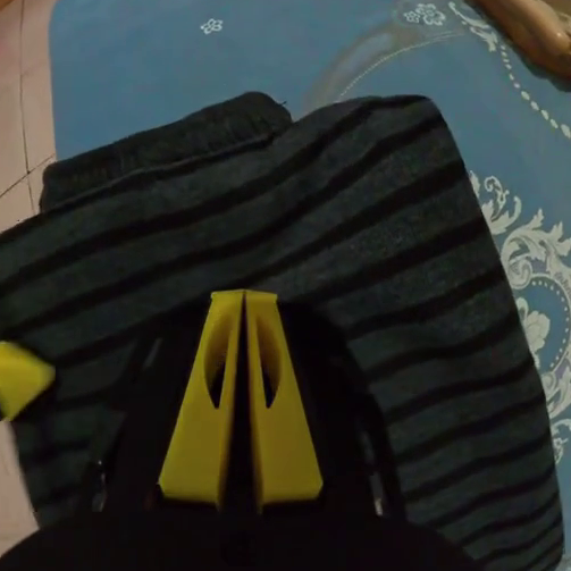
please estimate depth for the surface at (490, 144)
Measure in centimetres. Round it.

26

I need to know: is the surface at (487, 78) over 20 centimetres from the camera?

Yes.

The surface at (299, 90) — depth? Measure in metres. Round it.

0.27

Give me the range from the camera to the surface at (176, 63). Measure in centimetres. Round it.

28

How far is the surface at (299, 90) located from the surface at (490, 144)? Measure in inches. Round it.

8

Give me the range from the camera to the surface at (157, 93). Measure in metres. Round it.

0.28

